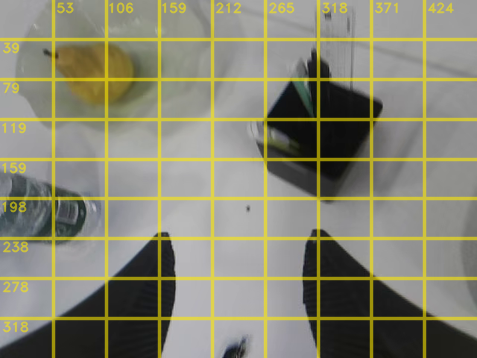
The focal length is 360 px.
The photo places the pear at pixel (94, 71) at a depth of 40 cm.
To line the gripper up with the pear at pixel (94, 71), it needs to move 15 cm left.
